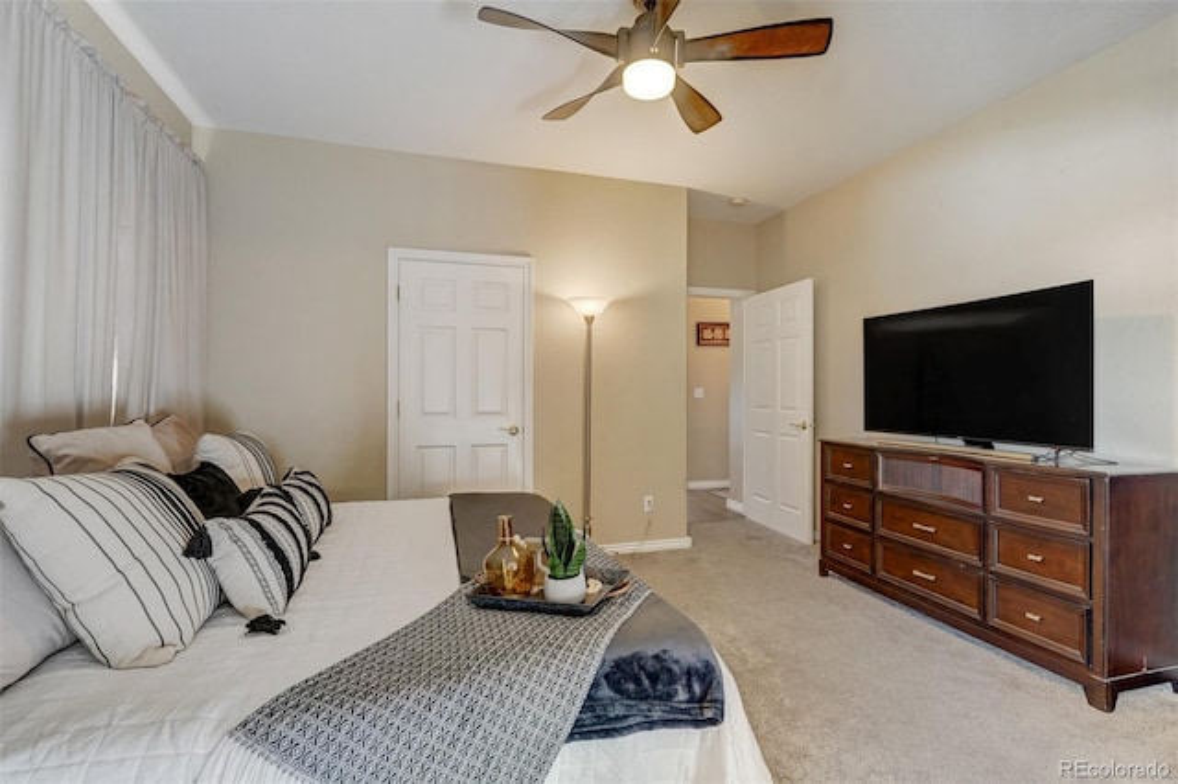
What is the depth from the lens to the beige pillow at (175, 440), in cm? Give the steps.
Edges: (163, 415), (190, 469)
True span across the line of sight: about 23.6 cm
Span in the image = sqrt((190 - 163)^2 + (469 - 415)^2) = 60 px
Focal length: about 540 px
Distance from the camera = focal length * true span / span in the image = 540 * 23.6 / 60 = 212.4 cm
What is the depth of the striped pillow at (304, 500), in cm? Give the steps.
Edges: (291, 467), (326, 530)
True span across the line of sight: about 27.0 cm
Span in the image = sqrt((326 - 291)^2 + (530 - 467)^2) = 72 px
Distance from the camera = focal length * true span / span in the image = 540 * 27.0 / 72 = 202.5 cm
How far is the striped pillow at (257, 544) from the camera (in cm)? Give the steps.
Edges: (271, 485), (271, 616)
True span across the line of sight: about 32.2 cm
Span in the image = 616 - 485 = 131 px
Distance from the camera = focal length * true span / span in the image = 540 * 32.2 / 131 = 132.7 cm
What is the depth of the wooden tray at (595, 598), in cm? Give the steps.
Edges: (467, 599), (631, 584)
True span across the line of sight: about 38.4 cm
Span in the image = sqrt((631 - 467)^2 + (599 - 584)^2) = 165 px
Distance from the camera = focal length * true span / span in the image = 540 * 38.4 / 165 = 125.7 cm
